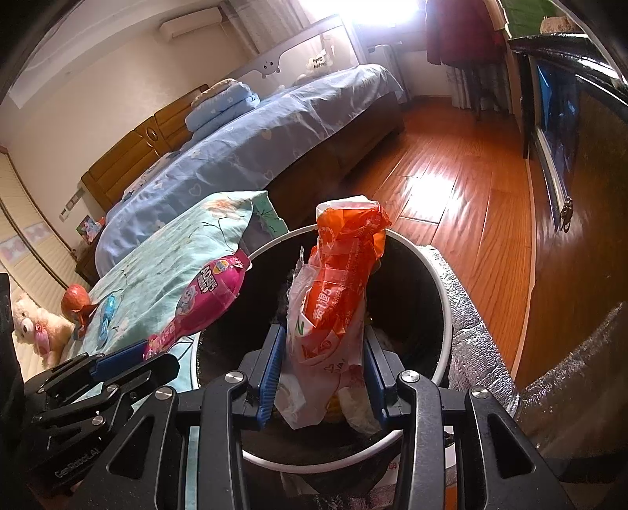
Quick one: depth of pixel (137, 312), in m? around 0.24 m
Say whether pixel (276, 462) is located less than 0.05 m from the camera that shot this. no
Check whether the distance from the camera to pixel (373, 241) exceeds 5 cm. yes
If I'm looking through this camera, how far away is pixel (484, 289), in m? around 0.57 m
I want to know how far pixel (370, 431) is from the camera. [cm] around 17 cm
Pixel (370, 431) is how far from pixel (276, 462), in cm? around 10 cm
